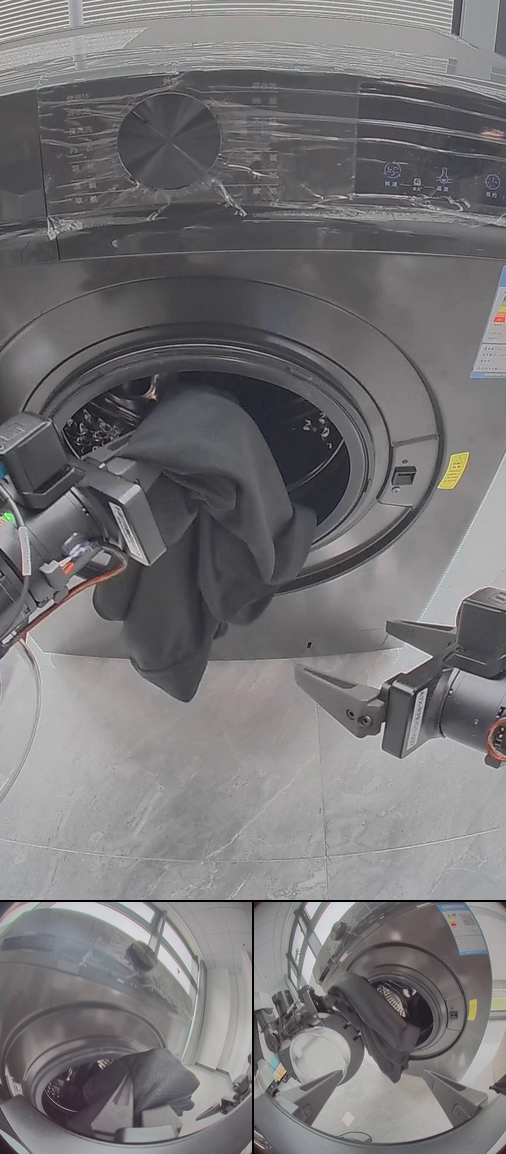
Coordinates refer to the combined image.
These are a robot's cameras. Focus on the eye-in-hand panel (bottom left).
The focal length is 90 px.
Point (x=159, y=1041) and point (x=183, y=982): which one is nearer to the camera? point (x=159, y=1041)
Verify: point (x=93, y=986) has smaller depth from the camera than point (x=209, y=997). yes
Which is nearer in depth, point (x=90, y=1070) or point (x=84, y=1003)? point (x=84, y=1003)
Could you estimate how far point (x=82, y=1055) is from the camera? About 0.122m.
